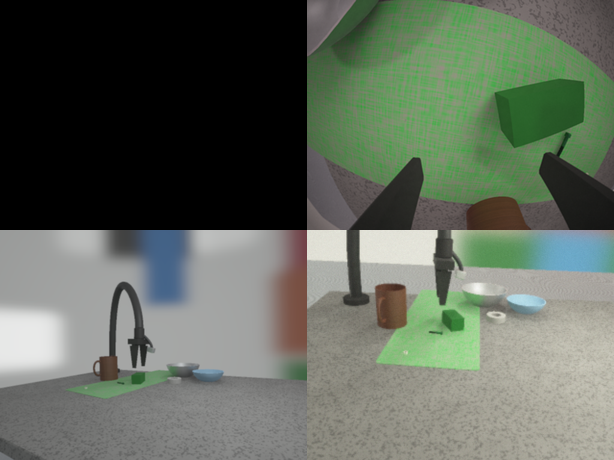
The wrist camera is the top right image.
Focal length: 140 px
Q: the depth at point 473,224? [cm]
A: 13.9
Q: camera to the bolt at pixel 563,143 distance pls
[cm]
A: 13.8
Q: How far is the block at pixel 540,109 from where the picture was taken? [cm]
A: 9.1
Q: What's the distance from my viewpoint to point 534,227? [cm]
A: 21.8
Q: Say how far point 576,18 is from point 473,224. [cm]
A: 31.1
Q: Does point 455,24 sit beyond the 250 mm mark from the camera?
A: No.
